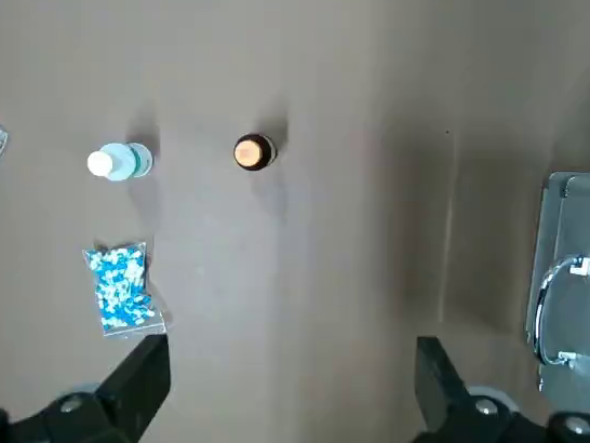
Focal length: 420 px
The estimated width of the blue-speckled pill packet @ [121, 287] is 3 in.
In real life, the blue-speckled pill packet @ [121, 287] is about 5 in long.
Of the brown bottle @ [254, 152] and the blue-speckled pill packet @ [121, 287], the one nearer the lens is the brown bottle.
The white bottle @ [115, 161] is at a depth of 19 in.
